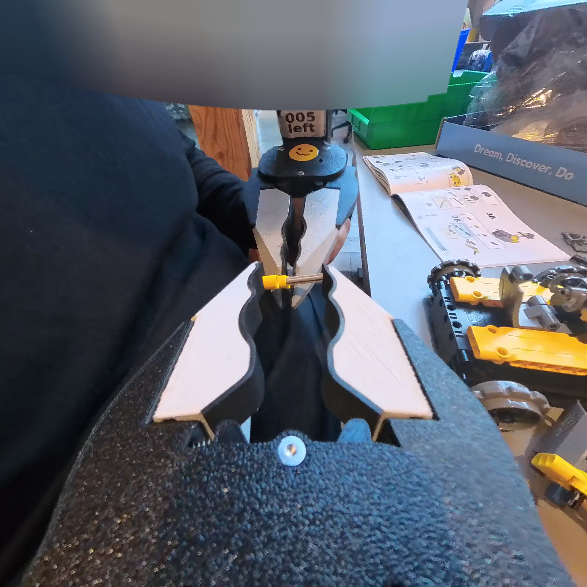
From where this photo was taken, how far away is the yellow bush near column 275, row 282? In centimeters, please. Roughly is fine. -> 13 cm
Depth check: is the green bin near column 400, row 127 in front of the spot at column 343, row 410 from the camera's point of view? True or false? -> false
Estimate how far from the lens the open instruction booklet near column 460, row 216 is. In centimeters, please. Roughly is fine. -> 32 cm
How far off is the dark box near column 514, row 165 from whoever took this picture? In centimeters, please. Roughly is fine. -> 38 cm
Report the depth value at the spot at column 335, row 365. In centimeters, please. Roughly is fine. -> 8 cm
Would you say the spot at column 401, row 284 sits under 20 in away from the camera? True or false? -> true
